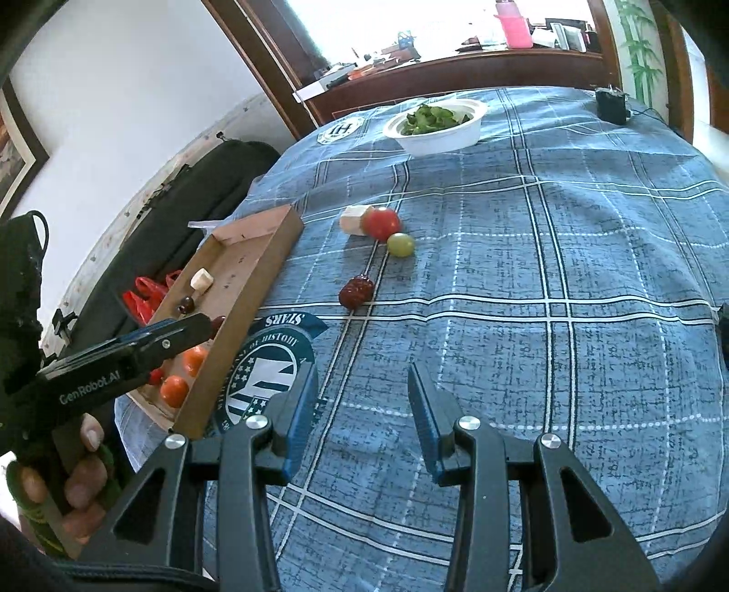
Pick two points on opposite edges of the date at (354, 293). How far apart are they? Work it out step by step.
Real size ≈ 3.1 cm
Edges: (341, 305), (371, 280)
Size in the image = √((371 − 341)² + (305 − 280)²) = 39 px
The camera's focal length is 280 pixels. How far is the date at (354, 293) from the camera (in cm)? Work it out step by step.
Depth = focal length × real size ÷ size in the image = 280 × 3.1 ÷ 39 = 22.3 cm
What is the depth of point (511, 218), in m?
0.214
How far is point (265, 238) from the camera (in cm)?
38.2
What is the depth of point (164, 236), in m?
0.986
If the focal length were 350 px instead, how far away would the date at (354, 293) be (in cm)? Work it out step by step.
Depth = focal length × real size ÷ size in the image = 350 × 3.1 ÷ 39 = 27.8 cm
